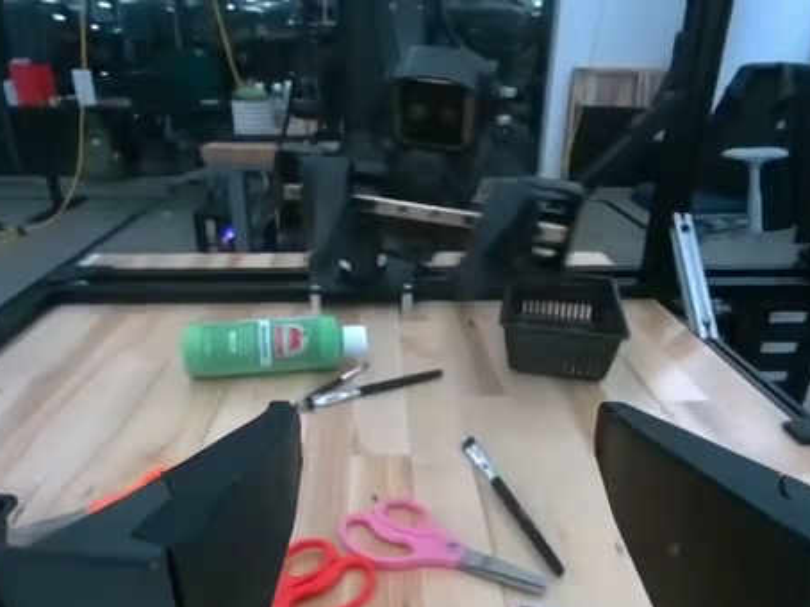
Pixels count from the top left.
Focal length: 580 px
(1) In a straight line, how far is the green bottle from the fingertips?
Solution: around 16.7 inches
(2) How much does the wrist need to advance for the fingertips to be even with the white cap at column 354, row 332?
Solution: around 16.0 inches
(3) So is the white cap at column 354, row 332 left of the fingers, or right of them?
Solution: left
